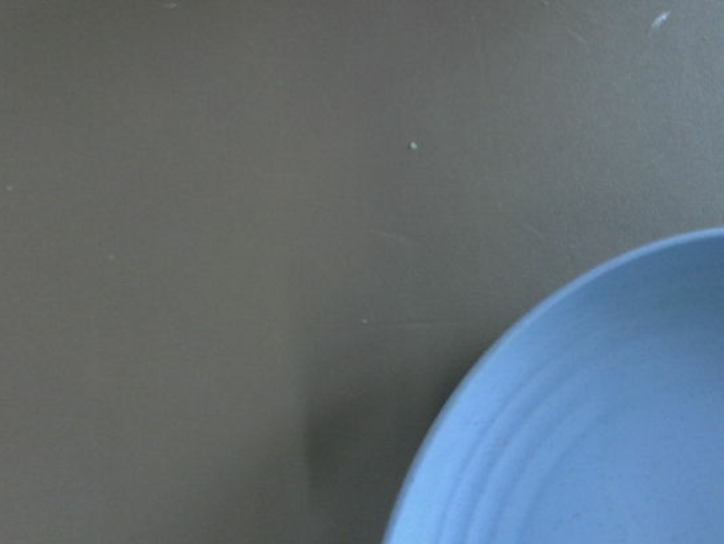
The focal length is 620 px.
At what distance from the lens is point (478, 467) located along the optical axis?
179mm

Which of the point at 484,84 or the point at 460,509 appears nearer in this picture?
the point at 460,509

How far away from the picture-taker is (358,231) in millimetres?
195

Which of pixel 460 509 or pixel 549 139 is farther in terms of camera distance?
pixel 549 139

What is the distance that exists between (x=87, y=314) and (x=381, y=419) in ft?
0.305

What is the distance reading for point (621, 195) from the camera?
0.205 metres

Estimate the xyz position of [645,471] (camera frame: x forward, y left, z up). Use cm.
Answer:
(19.2, -8.8, -6.1)

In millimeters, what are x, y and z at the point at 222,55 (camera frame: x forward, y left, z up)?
(195, 44, 68)

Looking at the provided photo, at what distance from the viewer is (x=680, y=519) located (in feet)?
0.631

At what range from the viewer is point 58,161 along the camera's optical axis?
0.613 ft

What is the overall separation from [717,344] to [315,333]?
0.127m

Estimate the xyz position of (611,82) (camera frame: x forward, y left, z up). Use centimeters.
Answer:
(20.8, -8.4, 6.4)

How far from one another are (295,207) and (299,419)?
0.065 metres

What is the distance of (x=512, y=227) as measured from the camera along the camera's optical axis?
0.657 ft

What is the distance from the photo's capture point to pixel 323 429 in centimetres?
18.9

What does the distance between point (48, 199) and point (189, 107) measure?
5.0cm

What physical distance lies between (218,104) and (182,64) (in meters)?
0.017

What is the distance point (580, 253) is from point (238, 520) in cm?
13.5

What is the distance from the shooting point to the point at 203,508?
18.3 cm

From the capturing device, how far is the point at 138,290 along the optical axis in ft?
0.611
